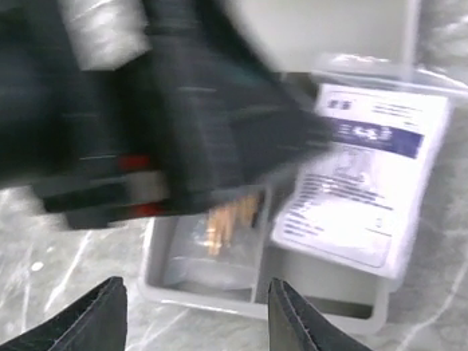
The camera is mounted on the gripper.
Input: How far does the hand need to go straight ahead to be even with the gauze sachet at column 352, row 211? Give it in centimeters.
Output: About 10 cm
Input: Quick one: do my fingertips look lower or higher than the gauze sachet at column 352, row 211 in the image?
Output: Lower
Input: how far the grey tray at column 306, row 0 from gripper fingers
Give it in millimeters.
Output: About 280 mm
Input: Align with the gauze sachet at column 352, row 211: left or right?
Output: Right
